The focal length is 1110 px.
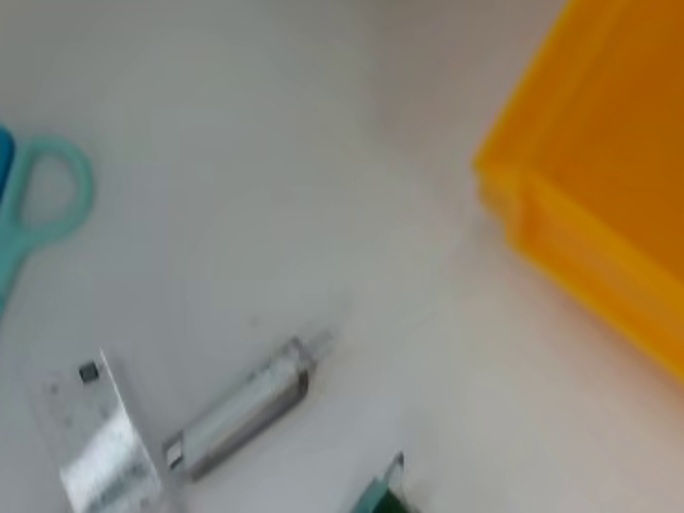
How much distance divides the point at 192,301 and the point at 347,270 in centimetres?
4.8

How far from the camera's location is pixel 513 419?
32.2 cm

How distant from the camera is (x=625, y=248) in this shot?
280 mm

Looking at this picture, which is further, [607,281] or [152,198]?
[152,198]

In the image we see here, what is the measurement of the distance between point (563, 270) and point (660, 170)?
0.06 metres

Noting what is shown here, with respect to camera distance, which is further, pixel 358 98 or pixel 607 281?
pixel 358 98

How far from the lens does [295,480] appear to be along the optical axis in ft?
1.04

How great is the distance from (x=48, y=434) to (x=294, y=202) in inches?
3.96

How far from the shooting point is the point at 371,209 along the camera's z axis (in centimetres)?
34.2

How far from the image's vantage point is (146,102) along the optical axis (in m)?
0.35

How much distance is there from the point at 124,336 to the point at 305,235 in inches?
2.46

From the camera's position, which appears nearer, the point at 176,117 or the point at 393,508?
the point at 393,508

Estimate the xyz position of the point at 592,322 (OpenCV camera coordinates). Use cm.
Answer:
(7.3, 1.9, 33.1)

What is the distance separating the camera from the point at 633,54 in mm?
298

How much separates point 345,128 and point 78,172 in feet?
0.28

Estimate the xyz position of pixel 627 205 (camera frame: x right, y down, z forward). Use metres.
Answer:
(0.085, -0.015, 0.340)

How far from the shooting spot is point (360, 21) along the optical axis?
0.36 metres

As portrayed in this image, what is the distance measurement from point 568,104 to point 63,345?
0.16 m

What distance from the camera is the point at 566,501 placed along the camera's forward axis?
0.32 metres

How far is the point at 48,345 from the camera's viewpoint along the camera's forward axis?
329mm

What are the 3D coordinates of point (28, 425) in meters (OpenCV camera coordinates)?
(-0.091, 0.049, 0.321)
